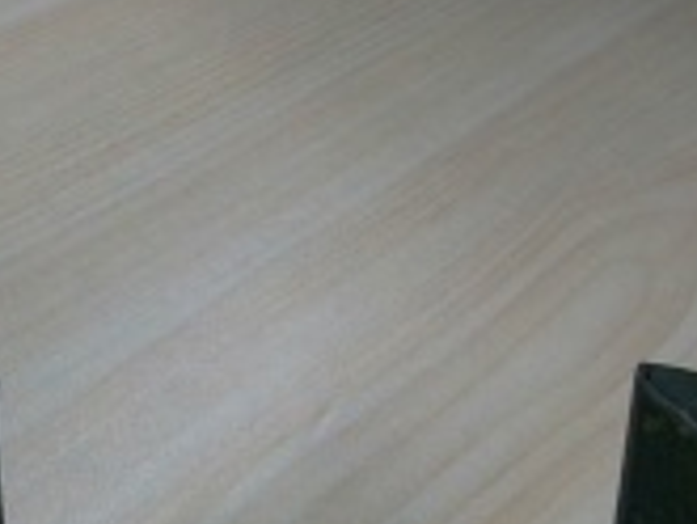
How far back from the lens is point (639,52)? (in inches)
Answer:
~10.0 in
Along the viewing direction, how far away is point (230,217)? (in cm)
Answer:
~17.8 cm
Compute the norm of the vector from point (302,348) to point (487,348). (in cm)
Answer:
~3.7 cm
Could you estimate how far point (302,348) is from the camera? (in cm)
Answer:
~16.4 cm
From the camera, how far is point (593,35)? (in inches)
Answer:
~9.9 in
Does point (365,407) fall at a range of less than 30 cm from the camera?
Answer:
yes
